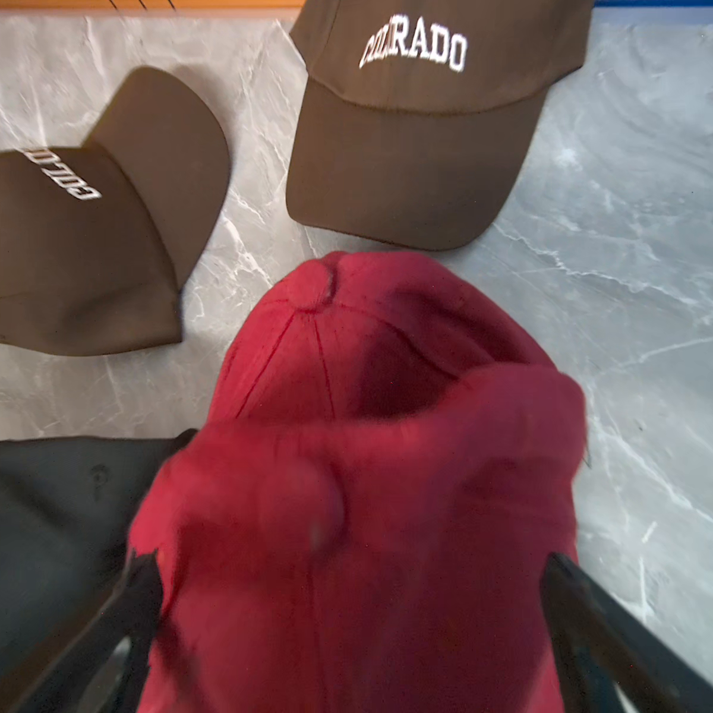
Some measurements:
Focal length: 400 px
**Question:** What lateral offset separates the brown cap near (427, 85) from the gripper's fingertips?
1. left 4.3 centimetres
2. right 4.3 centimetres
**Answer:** 2

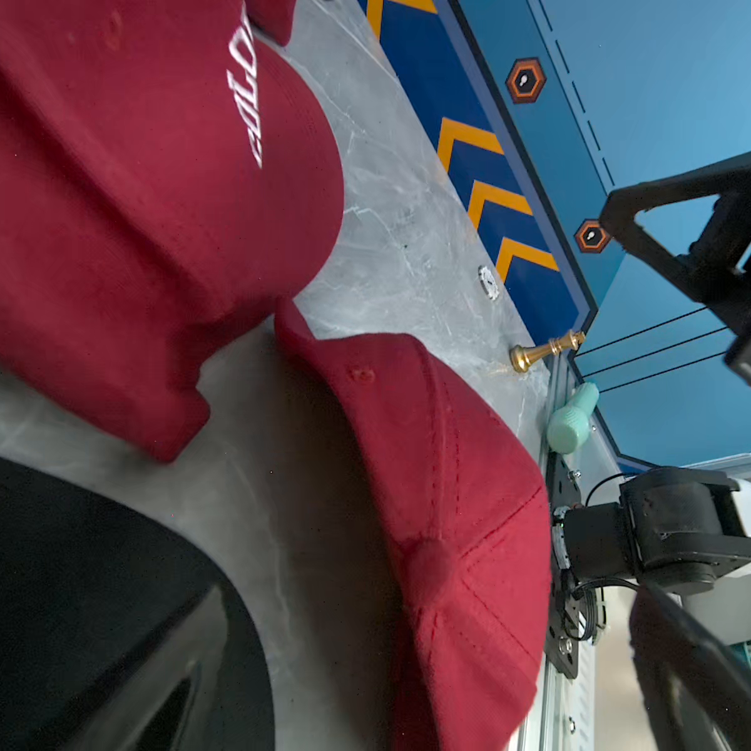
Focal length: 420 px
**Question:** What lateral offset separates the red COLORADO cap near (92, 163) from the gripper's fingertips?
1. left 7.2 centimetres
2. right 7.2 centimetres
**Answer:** 1

